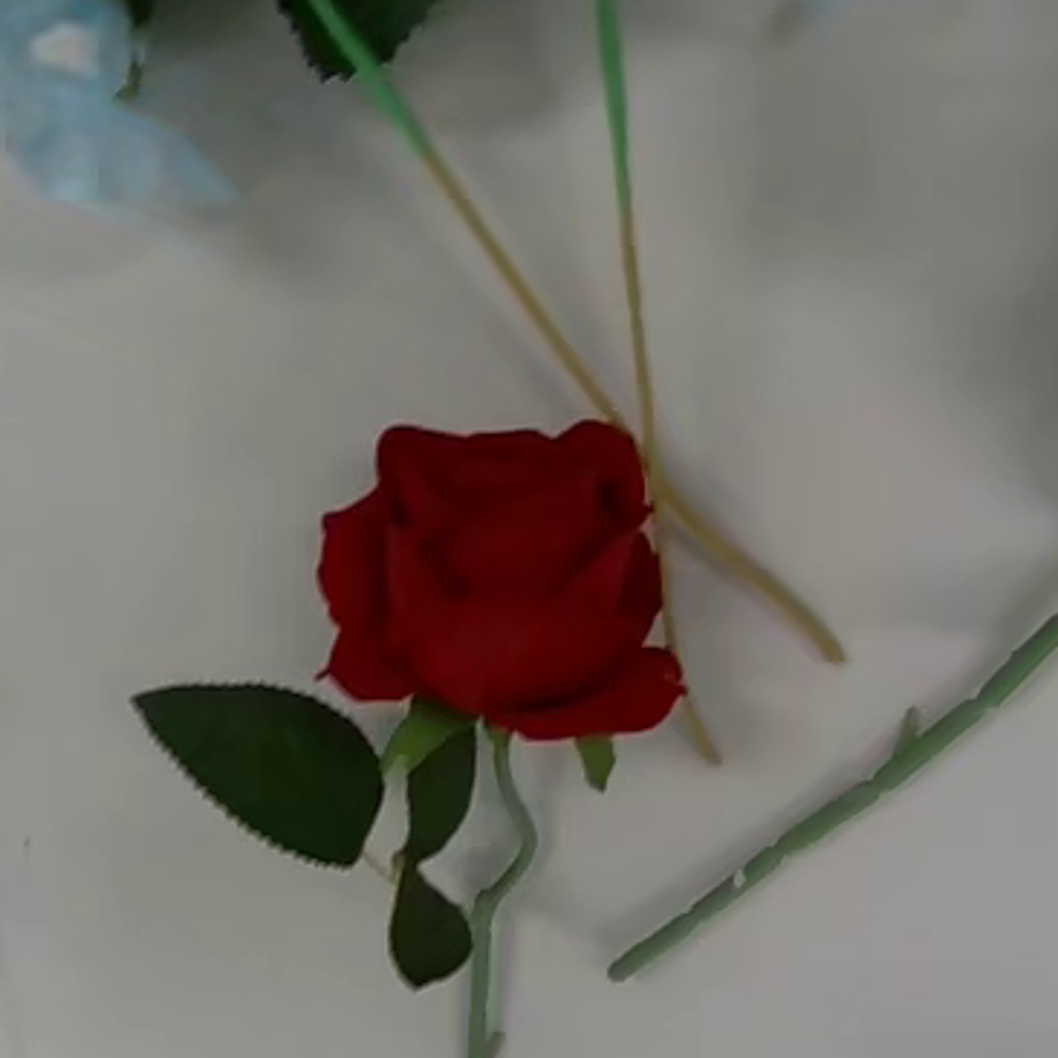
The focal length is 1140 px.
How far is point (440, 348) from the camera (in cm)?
29.7
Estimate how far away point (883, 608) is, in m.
0.278
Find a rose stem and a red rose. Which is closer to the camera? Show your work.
Rose stem: at (917, 747), depth ≈ 28.3 cm
Red rose: at (530, 585), depth ≈ 24.3 cm
Depths: 24.3 < 28.3
Closer: red rose
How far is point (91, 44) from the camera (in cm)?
26.5
